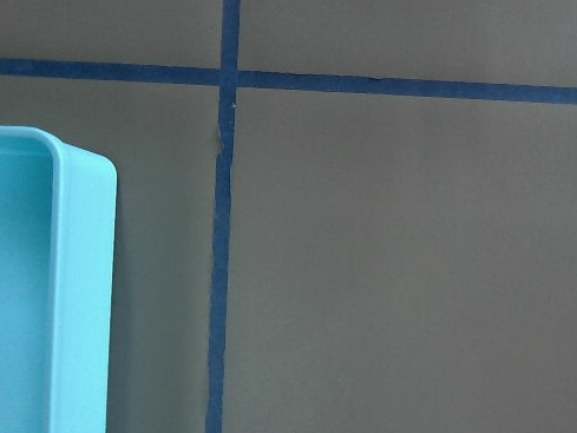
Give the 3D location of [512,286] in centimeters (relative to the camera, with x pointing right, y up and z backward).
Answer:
(14.1, -4.4, -33.8)

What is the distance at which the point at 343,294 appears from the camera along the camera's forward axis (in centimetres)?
34.0

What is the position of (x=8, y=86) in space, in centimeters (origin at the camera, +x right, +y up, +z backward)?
(-16.7, 7.8, -33.3)

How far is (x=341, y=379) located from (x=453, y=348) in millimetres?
73

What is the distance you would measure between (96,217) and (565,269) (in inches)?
11.06

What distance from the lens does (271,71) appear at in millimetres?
331

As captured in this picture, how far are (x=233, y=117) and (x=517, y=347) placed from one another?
0.229 m

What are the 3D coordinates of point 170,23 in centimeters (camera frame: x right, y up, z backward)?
(-7.1, 11.7, -33.0)

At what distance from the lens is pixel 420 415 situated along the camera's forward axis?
0.345 meters

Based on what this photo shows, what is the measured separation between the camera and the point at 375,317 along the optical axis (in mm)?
341

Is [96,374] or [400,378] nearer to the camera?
[96,374]

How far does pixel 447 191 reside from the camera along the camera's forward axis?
1.097 feet

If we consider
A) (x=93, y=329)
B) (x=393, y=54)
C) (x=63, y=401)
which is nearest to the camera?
(x=63, y=401)

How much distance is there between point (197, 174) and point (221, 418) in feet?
0.498

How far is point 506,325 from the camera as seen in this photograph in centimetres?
34.0

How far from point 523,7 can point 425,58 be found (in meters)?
0.069

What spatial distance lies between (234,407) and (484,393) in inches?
6.19

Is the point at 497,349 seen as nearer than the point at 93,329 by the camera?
No

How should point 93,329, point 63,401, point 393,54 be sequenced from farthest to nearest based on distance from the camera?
point 393,54 > point 93,329 > point 63,401

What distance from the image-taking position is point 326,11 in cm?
32.8

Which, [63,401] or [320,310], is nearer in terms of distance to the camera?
[63,401]

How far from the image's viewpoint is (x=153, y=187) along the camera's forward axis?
33.7 centimetres

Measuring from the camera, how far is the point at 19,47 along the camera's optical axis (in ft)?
1.089
